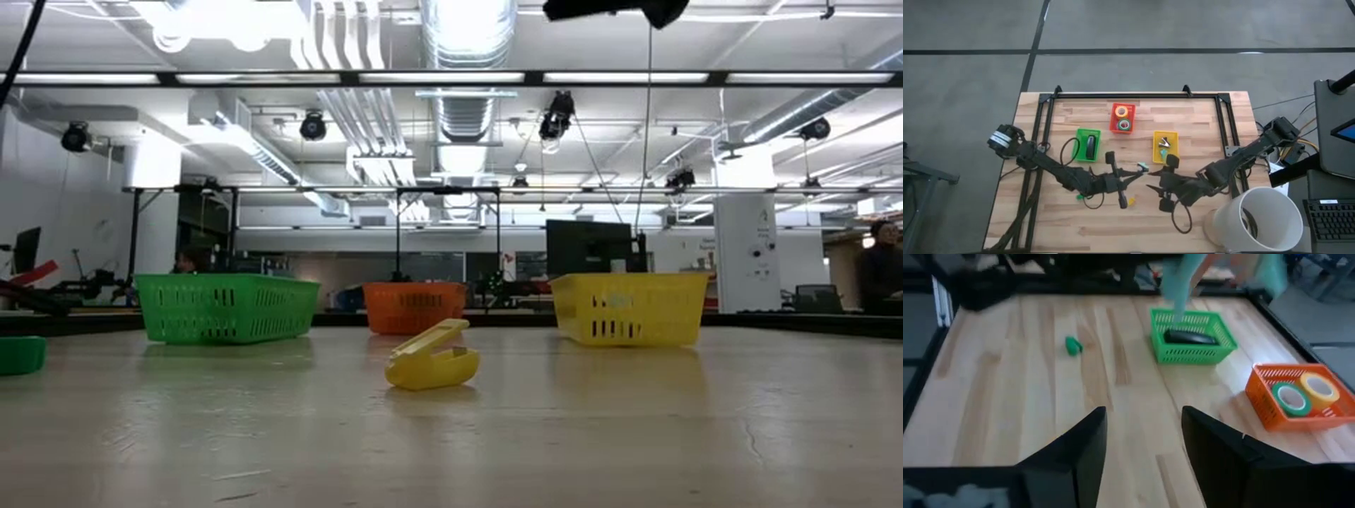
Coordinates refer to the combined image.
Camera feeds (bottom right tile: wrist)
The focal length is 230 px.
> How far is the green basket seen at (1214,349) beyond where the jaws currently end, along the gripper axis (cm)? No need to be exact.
approx. 31 cm
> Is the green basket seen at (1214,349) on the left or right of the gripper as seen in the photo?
right
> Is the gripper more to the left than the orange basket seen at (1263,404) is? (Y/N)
Y
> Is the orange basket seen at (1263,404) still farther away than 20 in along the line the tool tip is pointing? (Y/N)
N
